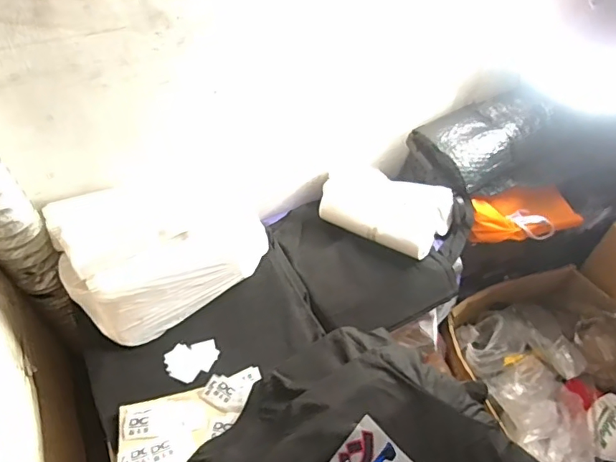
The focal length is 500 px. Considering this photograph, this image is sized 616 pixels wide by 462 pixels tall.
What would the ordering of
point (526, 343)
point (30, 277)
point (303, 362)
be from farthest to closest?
point (526, 343) → point (30, 277) → point (303, 362)

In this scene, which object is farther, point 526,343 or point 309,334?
point 526,343

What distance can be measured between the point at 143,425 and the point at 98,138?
20.44 inches

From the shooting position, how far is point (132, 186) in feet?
3.511

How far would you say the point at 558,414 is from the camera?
115.0cm

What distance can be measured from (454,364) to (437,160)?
50.7cm

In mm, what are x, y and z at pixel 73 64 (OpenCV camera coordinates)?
(-377, -268, 796)

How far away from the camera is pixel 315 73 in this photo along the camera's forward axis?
1206mm

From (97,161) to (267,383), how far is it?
1.777ft

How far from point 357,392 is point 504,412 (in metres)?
0.589

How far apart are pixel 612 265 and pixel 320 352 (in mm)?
876

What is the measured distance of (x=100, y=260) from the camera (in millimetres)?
838

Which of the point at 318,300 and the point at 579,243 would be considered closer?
the point at 318,300

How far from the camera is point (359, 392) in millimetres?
749

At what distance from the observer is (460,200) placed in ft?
3.616

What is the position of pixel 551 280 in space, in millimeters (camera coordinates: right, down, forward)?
(633, 128, 1287)

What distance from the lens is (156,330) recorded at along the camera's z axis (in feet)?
2.850

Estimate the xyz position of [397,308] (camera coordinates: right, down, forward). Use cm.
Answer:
(19.2, 16.6, 105.8)

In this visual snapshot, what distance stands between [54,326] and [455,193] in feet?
3.027

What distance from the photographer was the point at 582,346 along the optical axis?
4.176 ft

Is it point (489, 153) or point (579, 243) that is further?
point (579, 243)

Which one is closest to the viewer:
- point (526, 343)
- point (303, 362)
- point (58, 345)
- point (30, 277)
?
point (303, 362)

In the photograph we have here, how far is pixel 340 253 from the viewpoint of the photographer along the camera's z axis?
1.083 meters
